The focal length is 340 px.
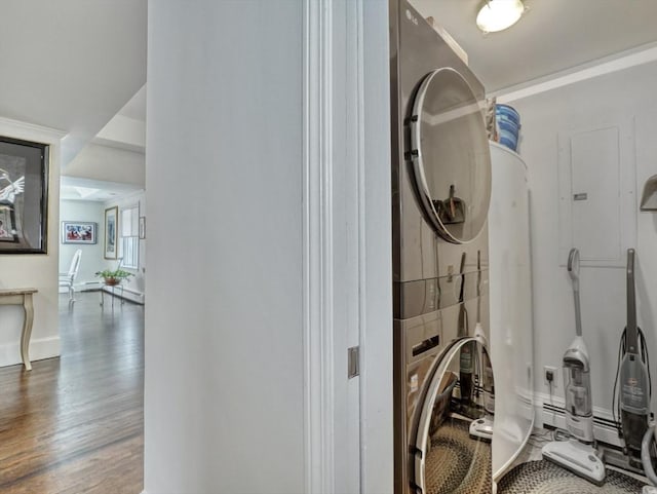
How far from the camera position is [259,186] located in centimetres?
75

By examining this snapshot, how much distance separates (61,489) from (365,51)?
2124mm

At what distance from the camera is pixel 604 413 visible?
206 centimetres

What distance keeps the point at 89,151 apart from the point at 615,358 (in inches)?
226

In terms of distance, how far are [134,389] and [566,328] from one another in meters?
3.04

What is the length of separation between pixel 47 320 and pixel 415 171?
3.96 meters

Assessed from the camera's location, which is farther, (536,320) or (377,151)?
(536,320)

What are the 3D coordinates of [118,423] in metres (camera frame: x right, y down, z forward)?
(-1.27, 1.07, 2.09)

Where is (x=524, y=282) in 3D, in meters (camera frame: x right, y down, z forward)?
(1.07, 0.20, 1.87)

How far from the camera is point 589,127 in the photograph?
2.13 m

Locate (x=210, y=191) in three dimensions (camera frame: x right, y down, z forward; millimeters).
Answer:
(-315, -148, 920)

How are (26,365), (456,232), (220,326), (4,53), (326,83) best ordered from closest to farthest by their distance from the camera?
1. (326,83)
2. (220,326)
3. (456,232)
4. (4,53)
5. (26,365)

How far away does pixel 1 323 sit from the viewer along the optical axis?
3.11 m

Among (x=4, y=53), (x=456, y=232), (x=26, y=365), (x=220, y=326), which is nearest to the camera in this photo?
(x=220, y=326)

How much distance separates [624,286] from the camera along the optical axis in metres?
2.01

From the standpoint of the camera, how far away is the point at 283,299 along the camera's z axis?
68 cm

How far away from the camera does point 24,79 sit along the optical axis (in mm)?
2320

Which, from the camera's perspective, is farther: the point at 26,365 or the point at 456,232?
the point at 26,365

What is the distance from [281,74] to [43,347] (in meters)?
3.92

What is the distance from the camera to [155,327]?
3.94ft

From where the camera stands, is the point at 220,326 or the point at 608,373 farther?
the point at 608,373

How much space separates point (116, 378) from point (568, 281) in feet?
11.2

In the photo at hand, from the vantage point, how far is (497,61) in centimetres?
213
